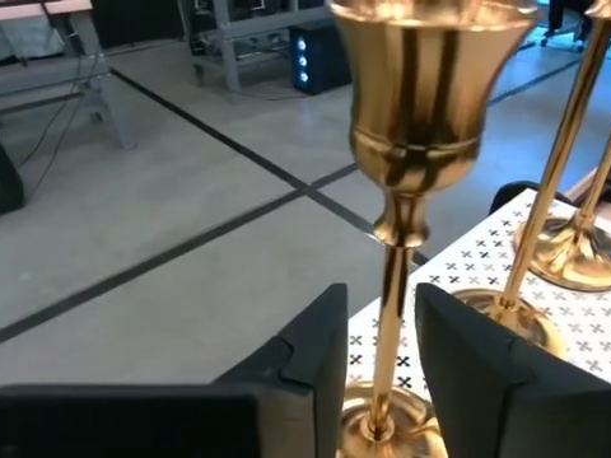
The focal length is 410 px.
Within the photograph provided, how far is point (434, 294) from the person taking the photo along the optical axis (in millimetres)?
94

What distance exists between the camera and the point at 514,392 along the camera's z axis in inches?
2.12

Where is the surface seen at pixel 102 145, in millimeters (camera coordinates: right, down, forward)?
(-1257, -519, 2703)

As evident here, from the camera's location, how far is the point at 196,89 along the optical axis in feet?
11.434

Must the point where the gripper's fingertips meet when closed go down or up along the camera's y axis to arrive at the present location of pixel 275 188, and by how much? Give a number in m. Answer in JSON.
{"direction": "up", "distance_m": 0.231}

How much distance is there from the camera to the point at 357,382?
0.610 feet

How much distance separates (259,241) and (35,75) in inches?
60.90

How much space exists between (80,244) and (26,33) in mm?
1909

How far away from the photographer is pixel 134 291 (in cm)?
165.2

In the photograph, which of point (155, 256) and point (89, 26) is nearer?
point (155, 256)

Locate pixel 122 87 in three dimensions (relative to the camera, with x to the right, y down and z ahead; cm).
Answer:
(-149.8, -117.3, 357.0)

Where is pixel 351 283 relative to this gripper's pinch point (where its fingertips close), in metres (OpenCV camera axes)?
(0.166, 0.194, 1.518)

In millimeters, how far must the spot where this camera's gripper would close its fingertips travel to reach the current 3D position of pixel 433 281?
145

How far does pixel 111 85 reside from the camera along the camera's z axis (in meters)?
2.550

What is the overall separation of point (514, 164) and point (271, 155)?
1.440 meters

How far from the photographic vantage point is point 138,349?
4.706 ft

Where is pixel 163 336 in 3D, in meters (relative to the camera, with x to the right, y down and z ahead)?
(-0.486, 0.372, 1.471)

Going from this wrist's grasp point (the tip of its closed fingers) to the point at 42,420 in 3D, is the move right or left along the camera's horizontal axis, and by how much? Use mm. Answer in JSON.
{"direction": "left", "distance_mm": 44}

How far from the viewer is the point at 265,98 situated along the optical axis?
325.9 cm

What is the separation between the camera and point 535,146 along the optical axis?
2470 millimetres

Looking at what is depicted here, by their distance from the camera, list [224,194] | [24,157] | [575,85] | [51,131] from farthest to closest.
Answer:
[51,131], [24,157], [224,194], [575,85]

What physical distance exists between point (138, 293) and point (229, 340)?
0.457 metres

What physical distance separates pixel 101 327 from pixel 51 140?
5.895 feet

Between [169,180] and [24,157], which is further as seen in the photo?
[24,157]

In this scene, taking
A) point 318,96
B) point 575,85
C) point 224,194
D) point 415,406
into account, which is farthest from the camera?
point 318,96

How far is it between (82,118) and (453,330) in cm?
345.1

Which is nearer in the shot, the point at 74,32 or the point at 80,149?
the point at 74,32
